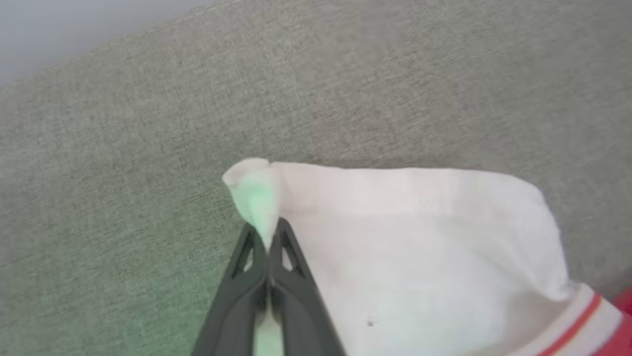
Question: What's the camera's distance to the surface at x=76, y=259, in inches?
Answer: 5.0

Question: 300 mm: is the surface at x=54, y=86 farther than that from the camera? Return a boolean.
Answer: False

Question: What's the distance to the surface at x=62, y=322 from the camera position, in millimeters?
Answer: 121

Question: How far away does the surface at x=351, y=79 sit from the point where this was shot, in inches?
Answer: 6.2

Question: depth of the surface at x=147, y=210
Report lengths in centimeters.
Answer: 13.4

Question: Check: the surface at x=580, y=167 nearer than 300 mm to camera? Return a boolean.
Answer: True

